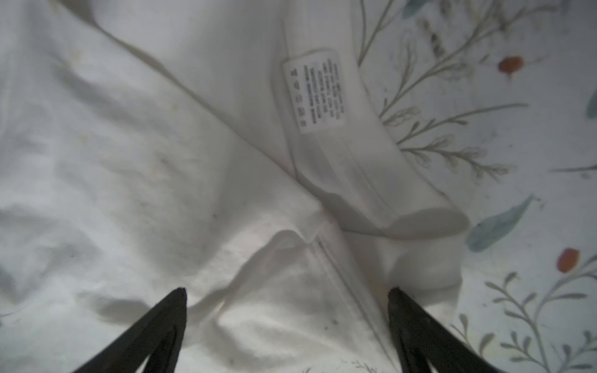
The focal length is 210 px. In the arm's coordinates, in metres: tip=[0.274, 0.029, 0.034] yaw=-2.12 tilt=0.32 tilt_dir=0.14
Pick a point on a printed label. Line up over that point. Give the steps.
Printed label: pixel (311, 90)
Spot straight below the gripper: (289, 286)
Error right in the image ≈ 0.008 m
Error up in the image ≈ 0.087 m
Image right, in the arm's axes = (cos(yaw), sin(yaw)) = (cos(-2.12), sin(-2.12)) = (-0.522, -0.853)
Image up, in the arm's axes = (-sin(yaw), cos(yaw)) = (0.853, -0.522)
Move = error right · image right + error up · image up = 0.008 · (-0.522, -0.853) + 0.087 · (0.853, -0.522) = (0.070, -0.052) m
New position = tip + move = (0.274, 0.029) + (0.070, -0.052) = (0.344, -0.023) m
Length of the move = √(0.070² + (-0.052)²) = 0.087 m
Lined up before moving (within 0.02 m)? 0.087 ≥ 0.02, so no
